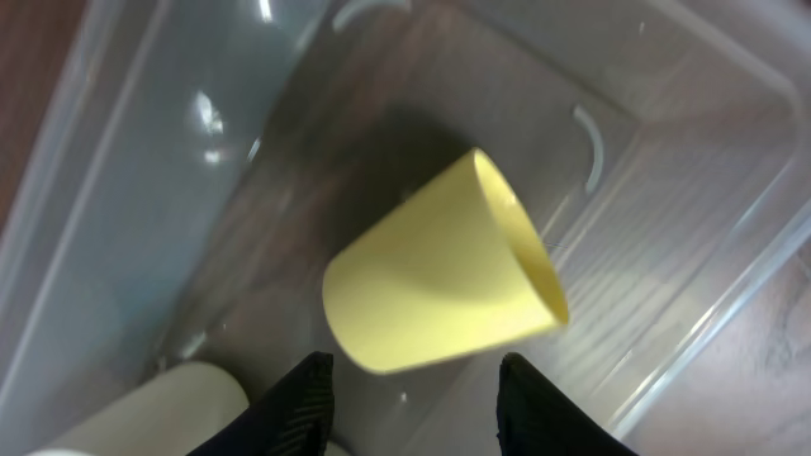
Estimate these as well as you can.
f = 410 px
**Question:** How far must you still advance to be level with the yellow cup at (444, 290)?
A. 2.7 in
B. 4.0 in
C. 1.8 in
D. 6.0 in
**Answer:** C. 1.8 in

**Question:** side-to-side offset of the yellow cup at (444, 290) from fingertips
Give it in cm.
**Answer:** 1.3 cm to the right

